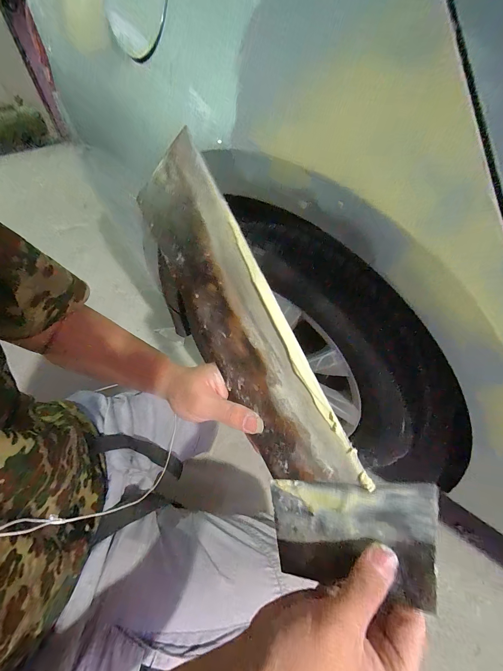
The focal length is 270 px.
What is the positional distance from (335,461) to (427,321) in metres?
0.192

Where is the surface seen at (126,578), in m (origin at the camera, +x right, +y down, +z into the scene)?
(-0.161, 0.315, 0.354)

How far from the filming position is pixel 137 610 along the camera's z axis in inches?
13.20

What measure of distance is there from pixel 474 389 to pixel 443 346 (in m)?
0.059

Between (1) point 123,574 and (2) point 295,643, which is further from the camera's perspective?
(1) point 123,574

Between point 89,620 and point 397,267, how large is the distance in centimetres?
53.9

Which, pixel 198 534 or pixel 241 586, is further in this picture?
pixel 198 534

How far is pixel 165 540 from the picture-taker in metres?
0.398

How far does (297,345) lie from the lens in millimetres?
218

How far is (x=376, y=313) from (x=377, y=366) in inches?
3.81

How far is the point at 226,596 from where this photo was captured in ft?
1.133

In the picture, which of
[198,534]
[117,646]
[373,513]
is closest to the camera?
[373,513]

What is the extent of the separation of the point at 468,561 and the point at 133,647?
0.657m

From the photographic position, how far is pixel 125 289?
4.749ft

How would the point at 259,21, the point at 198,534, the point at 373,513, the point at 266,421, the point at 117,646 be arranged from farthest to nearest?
the point at 198,534 > the point at 117,646 > the point at 266,421 > the point at 373,513 > the point at 259,21

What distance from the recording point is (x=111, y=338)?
350mm

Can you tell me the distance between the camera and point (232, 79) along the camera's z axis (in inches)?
11.06

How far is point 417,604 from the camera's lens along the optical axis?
0.182 meters

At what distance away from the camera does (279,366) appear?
231mm

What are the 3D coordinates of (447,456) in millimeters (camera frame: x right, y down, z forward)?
(298, 185, 417)

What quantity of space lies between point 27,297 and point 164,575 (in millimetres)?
383

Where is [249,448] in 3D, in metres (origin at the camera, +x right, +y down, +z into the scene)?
(-0.005, 0.323, 0.786)

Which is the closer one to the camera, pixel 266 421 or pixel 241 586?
pixel 266 421
